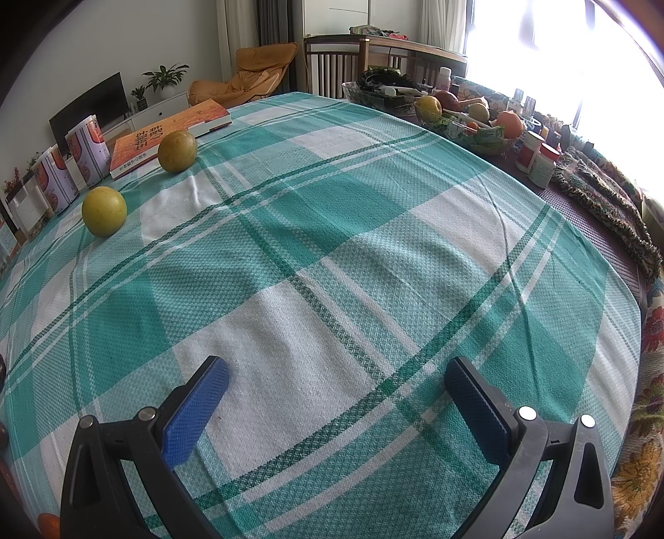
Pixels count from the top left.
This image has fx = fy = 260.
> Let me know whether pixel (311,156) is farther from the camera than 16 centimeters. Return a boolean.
true
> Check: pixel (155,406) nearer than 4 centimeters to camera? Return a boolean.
false
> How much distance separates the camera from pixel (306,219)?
around 16.9 centimeters
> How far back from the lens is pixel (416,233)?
around 16.2 centimeters
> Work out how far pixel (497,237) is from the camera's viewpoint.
around 16.1 centimeters
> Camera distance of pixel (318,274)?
around 14.2 centimeters
